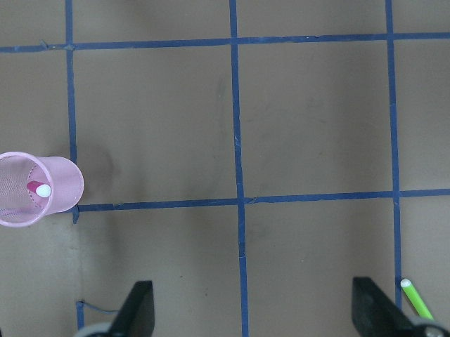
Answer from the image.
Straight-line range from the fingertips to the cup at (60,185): 32.8 centimeters.
